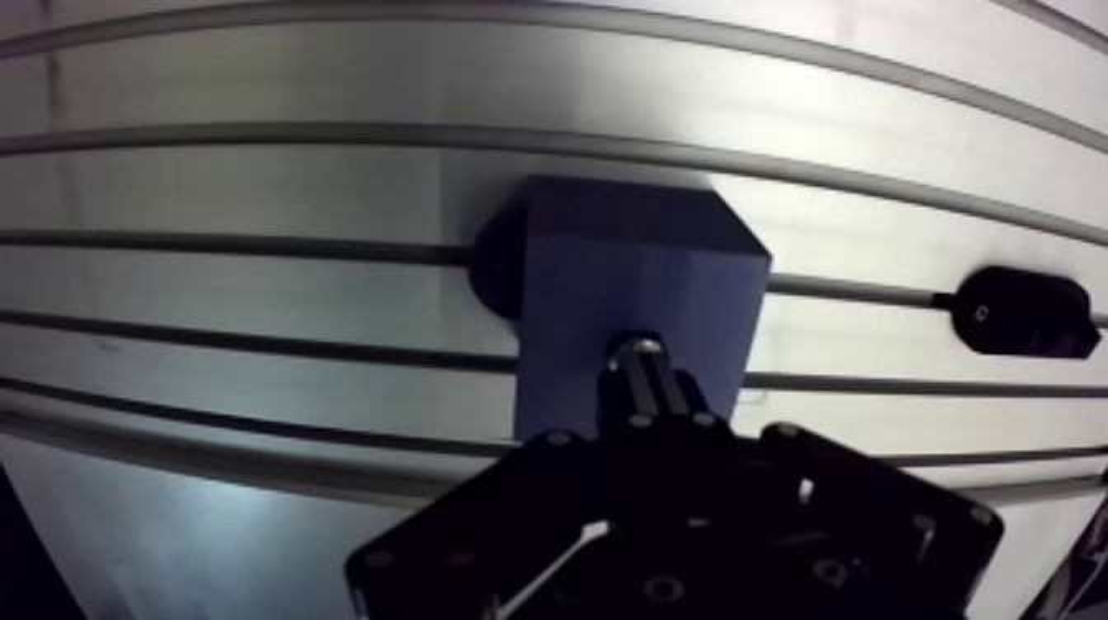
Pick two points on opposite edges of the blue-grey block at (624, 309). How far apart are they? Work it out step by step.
Actual size ≈ 7.2 cm
Opposite edges: (523, 308), (757, 311)
Size in the image = √((757 − 523)² + (311 − 308)²) = 234 px
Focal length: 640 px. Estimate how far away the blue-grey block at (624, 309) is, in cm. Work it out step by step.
Depth = focal length × actual size ÷ size in the image = 640 × 7.2 ÷ 234 = 19.7 cm
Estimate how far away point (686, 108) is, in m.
0.226
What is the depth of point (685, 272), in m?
0.183
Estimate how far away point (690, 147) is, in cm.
23.8
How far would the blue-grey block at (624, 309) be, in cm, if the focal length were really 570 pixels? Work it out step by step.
Depth = focal length × actual size ÷ size in the image = 570 × 7.2 ÷ 234 = 17.5 cm
